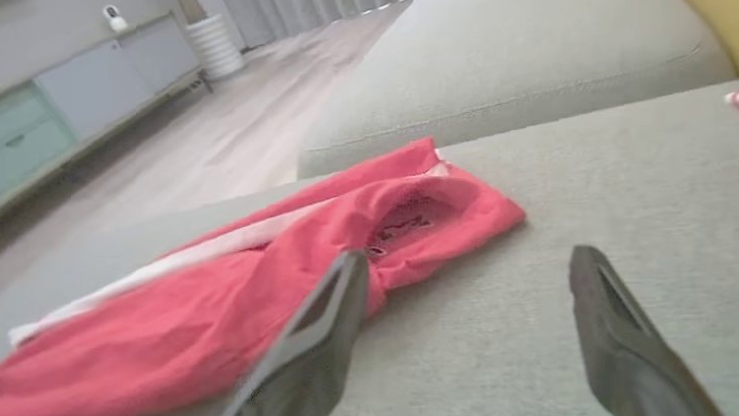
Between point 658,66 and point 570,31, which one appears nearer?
point 658,66

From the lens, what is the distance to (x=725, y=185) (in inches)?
8.71

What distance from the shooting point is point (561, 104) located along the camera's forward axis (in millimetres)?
528

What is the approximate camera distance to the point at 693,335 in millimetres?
167

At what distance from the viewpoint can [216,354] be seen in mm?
235

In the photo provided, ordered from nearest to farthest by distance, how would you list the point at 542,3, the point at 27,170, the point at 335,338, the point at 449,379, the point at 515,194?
the point at 335,338, the point at 449,379, the point at 515,194, the point at 542,3, the point at 27,170

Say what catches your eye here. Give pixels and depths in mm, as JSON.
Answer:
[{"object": "garment", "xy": [218, 306], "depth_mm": 249}, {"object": "low cabinet", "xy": [13, 122], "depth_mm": 2240}]

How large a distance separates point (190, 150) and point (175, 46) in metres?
1.05

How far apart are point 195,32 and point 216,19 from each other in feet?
0.55

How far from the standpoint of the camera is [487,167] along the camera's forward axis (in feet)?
1.13

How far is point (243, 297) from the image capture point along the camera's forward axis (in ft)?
0.79

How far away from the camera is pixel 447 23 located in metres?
0.81

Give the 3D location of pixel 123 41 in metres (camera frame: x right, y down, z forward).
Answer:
(-1.203, -0.827, 2.755)

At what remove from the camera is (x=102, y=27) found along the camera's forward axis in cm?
303.9

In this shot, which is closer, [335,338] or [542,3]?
[335,338]

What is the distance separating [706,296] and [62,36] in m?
3.26

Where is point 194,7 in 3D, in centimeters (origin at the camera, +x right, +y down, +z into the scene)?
(-108.8, -127.0, 345.7)

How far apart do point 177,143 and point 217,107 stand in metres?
0.44
